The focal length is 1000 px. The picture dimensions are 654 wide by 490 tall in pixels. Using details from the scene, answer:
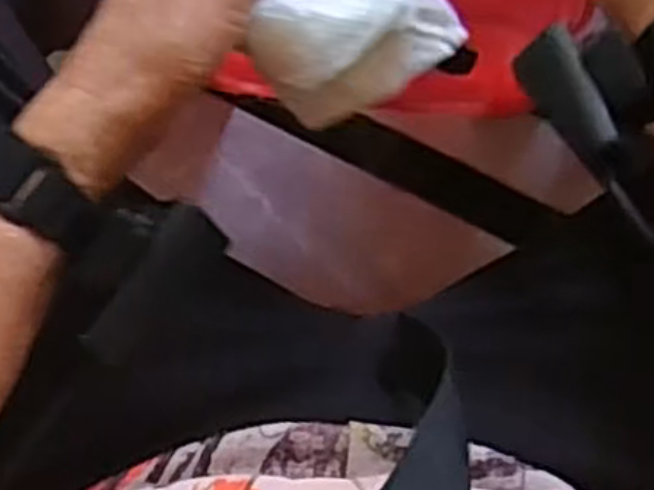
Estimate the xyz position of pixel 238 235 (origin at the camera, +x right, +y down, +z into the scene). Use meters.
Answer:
(-0.089, -0.010, 1.002)

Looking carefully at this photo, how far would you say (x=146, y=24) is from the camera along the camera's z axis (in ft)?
1.203

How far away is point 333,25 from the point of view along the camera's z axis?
42.4cm

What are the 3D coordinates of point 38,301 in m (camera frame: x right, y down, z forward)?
(-0.109, 0.021, 0.371)

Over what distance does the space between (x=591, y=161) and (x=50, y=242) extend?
0.222 metres

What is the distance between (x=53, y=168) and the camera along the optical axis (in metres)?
0.362

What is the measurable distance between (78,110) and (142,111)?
25 millimetres

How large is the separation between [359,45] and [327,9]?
0.021 m

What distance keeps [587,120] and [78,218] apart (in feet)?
0.691

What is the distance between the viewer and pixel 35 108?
36.6 cm

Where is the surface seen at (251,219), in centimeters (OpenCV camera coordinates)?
(-7.6, -2.6, 100.4)

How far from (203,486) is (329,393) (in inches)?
4.47

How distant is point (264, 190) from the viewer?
998 mm

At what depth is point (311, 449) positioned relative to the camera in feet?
1.322

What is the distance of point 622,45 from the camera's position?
414 mm

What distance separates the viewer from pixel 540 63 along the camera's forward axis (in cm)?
43.7

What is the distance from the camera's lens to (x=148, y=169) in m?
0.962
